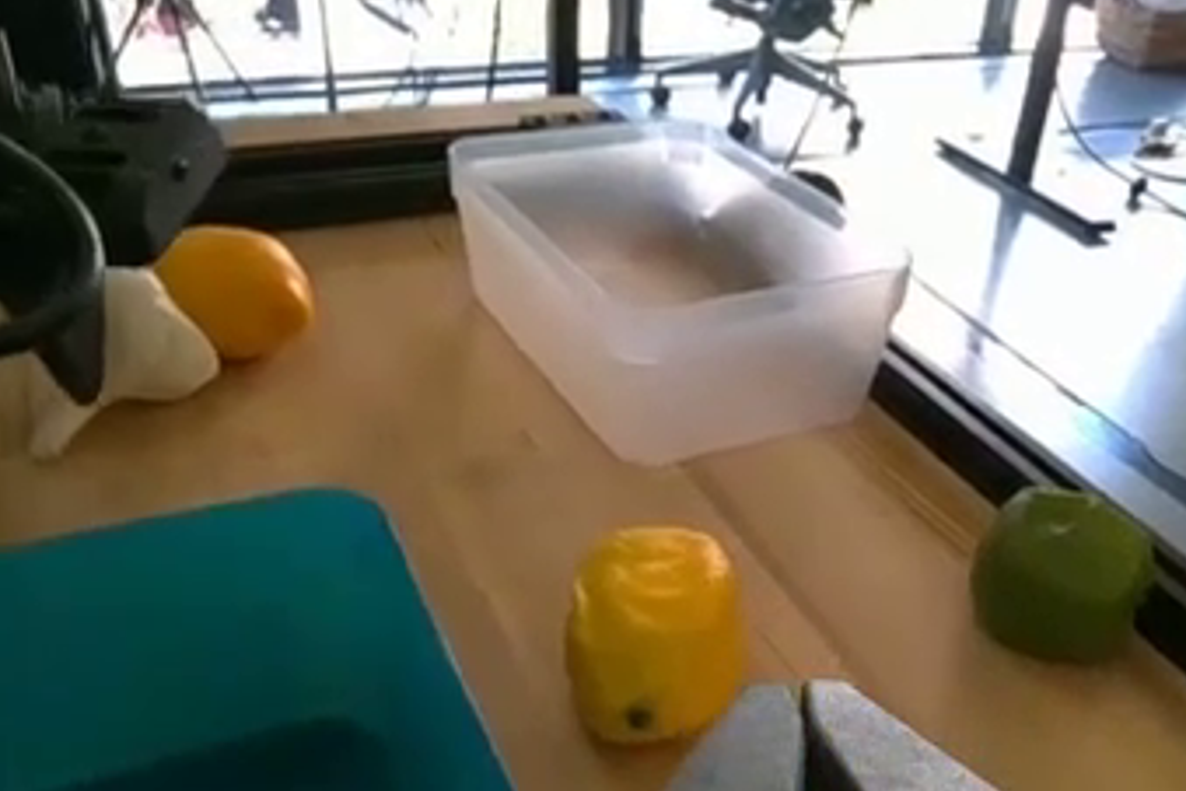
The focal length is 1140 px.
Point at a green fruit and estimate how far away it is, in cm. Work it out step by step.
Pixel: (1061, 561)
Endpoints: (980, 544), (1136, 606)
Size in pixels = √((1136 − 980)² + (606 − 544)²) = 168 px
Real size ≈ 4.8 cm
Depth = focal length × real size / size in pixels = 1140 × 4.8 / 168 = 32.6 cm
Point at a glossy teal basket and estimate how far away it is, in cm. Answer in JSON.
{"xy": [145, 705], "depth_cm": 27.3}
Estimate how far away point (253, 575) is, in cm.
27.1
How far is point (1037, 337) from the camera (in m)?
2.523
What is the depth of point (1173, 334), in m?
2.586
